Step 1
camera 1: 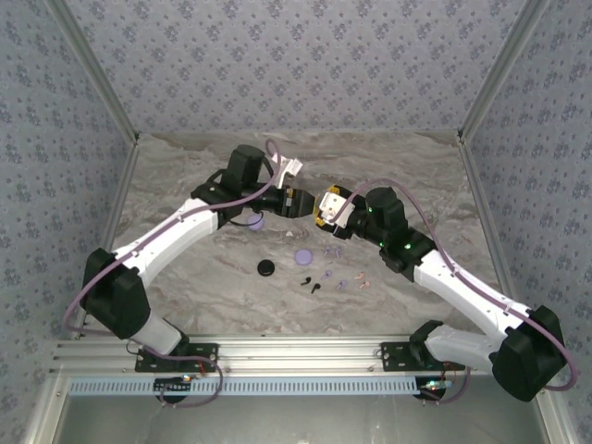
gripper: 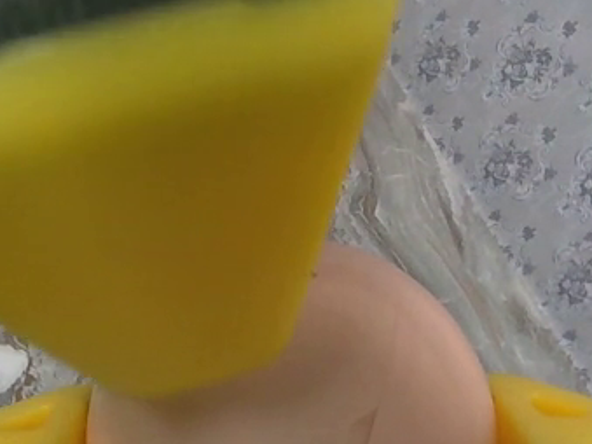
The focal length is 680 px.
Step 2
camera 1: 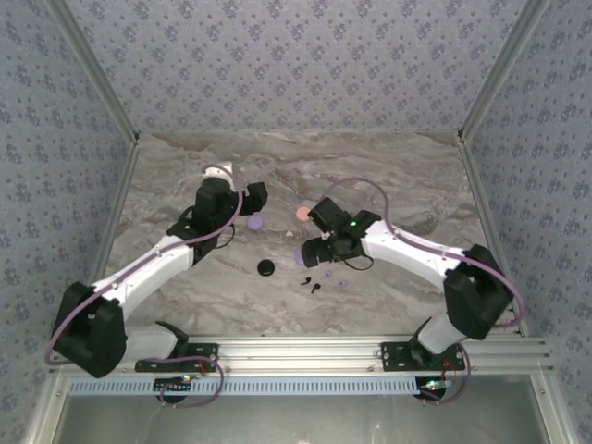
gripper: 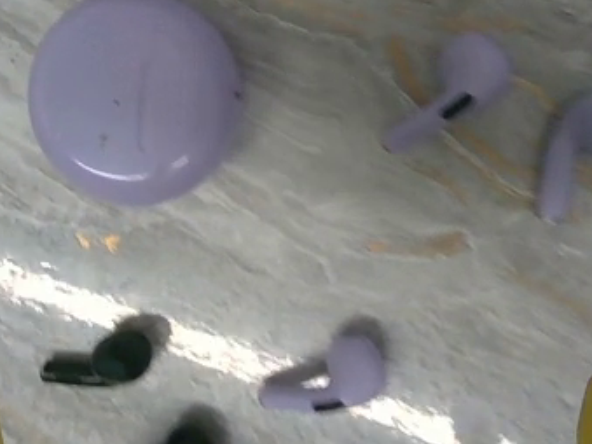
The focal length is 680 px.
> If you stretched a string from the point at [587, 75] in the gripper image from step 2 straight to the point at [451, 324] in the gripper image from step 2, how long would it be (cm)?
Approximately 6.7 centimetres
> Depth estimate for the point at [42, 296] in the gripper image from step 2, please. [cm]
Approximately 18.2 centimetres
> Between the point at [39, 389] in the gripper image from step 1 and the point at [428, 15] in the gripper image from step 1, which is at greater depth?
The point at [428, 15] in the gripper image from step 1
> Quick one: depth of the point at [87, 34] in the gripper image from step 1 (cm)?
Approximately 5.4 centimetres
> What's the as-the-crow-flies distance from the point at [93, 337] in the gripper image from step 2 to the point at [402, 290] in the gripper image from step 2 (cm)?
Approximately 8.2 centimetres
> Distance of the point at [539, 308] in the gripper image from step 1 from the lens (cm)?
Approximately 57.4 centimetres
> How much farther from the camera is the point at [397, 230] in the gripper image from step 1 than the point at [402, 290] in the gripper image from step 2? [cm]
35.2 centimetres
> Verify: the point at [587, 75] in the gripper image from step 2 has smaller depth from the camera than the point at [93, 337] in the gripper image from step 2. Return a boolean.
True
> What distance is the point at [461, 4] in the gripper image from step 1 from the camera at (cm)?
Approximately 59.8 centimetres
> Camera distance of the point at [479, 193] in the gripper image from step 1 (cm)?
Approximately 61.5 centimetres
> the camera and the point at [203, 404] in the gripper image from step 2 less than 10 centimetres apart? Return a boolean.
False
